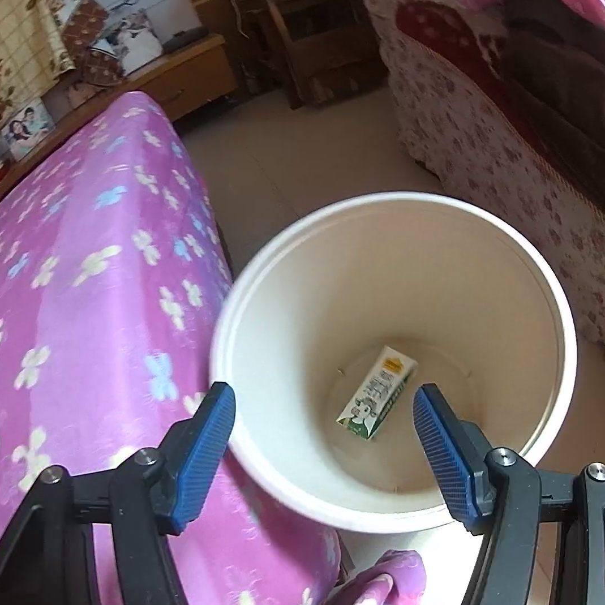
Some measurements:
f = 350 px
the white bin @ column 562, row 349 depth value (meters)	0.19
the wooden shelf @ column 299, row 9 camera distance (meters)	0.96
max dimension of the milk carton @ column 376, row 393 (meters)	0.12
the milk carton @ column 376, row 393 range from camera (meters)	0.42
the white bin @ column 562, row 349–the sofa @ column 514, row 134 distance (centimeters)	35
